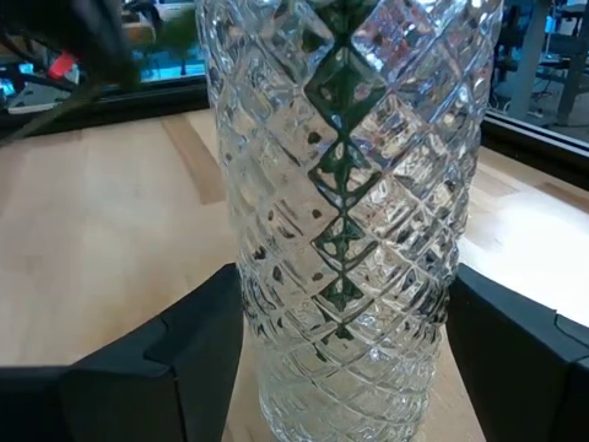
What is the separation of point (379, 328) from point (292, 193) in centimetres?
3.5

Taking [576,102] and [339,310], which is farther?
[576,102]

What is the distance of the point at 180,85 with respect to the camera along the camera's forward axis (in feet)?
1.357

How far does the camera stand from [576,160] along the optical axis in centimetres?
23.4

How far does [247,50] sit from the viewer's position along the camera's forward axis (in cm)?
6.3

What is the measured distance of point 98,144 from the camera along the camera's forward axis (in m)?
0.333

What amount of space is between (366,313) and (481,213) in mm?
164

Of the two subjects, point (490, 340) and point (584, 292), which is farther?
point (584, 292)

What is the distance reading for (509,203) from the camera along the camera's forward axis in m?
0.223

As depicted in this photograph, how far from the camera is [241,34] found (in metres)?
0.063

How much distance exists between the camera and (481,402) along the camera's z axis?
0.086 meters

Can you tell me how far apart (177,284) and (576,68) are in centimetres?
312.3

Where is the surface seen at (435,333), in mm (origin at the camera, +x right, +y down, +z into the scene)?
(34, 27, 95)

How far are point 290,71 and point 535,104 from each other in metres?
3.244

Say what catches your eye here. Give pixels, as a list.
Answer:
- clear glass vase (342,184)

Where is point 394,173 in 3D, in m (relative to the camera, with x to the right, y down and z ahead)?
(0.017, -0.008, 0.068)

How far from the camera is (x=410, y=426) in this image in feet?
0.346

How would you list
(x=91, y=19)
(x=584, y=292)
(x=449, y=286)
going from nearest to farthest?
(x=449, y=286)
(x=584, y=292)
(x=91, y=19)
